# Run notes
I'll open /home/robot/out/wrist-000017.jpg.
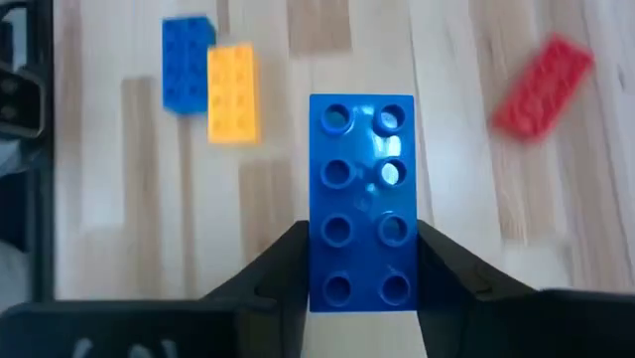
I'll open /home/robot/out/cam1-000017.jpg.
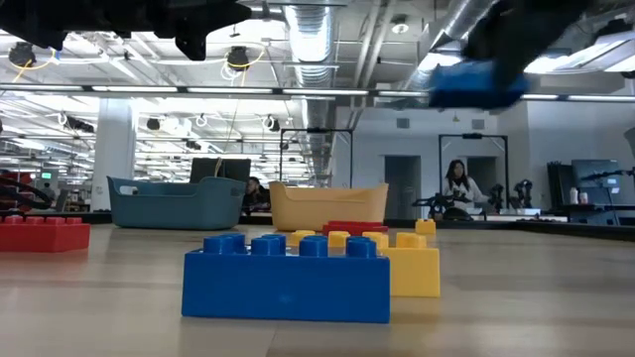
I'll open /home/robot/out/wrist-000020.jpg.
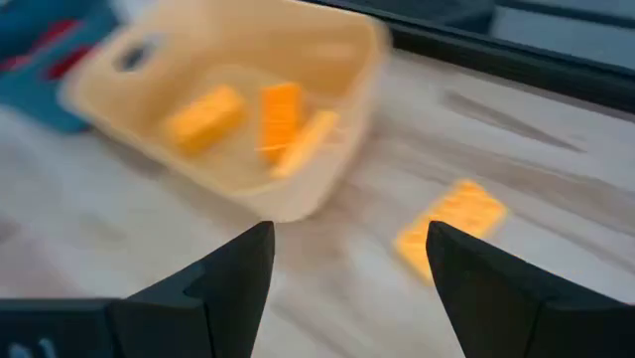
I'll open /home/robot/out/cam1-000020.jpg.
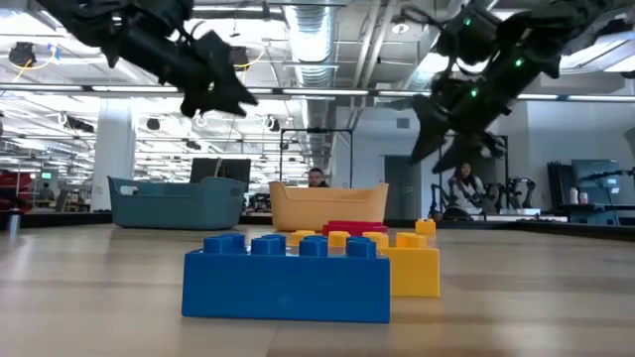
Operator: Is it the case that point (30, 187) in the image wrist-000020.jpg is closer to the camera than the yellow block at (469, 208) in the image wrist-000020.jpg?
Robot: no
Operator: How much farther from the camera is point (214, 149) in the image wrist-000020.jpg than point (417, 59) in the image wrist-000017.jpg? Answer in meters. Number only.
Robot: 0.053
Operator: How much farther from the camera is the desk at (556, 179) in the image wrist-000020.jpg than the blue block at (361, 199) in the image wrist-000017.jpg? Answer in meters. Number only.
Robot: 0.128
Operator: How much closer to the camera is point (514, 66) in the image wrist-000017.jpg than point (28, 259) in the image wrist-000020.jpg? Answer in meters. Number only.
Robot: 0.039
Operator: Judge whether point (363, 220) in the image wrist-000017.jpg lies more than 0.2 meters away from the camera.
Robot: no
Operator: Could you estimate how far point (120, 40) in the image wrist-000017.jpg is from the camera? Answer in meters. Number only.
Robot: 0.244
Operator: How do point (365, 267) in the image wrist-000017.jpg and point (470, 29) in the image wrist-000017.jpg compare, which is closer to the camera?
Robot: point (365, 267) in the image wrist-000017.jpg
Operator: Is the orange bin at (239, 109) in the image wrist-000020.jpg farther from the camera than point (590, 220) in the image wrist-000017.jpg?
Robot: yes
